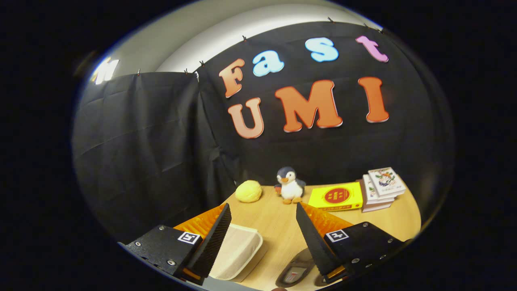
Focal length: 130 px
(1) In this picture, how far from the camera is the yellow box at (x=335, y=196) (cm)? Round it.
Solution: 52 cm
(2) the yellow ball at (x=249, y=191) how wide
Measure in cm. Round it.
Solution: 17 cm
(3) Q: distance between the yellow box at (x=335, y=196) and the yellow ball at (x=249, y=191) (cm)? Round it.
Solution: 47 cm
